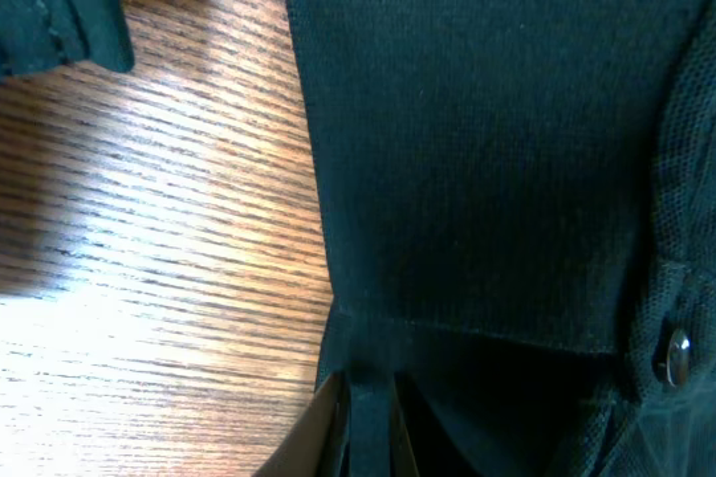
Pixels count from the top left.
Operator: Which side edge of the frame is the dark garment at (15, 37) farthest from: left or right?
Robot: right
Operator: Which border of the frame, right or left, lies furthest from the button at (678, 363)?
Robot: left
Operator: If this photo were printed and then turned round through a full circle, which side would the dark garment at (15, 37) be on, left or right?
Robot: left
